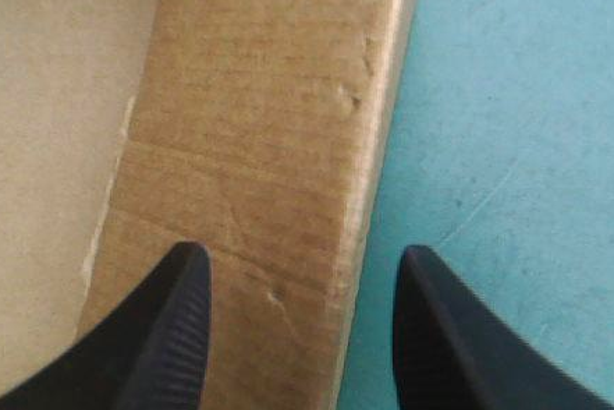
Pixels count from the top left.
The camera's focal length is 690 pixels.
- jaw tips to the box located at <130, 23> forward along the approach axis (cm): 15.7
- the box located at <130, 23> left/right from fingers (cm): left 6.5
- the box located at <130, 23> up/down from approach axis (gripper frame) (cm): up 1.2
